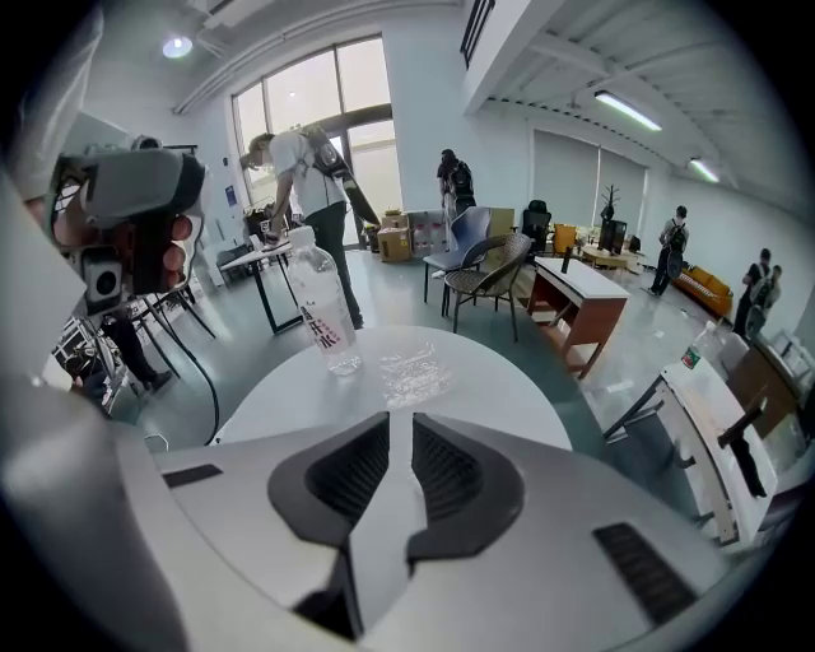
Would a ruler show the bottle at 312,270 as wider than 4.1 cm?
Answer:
yes
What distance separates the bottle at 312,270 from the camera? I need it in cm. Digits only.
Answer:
21.7
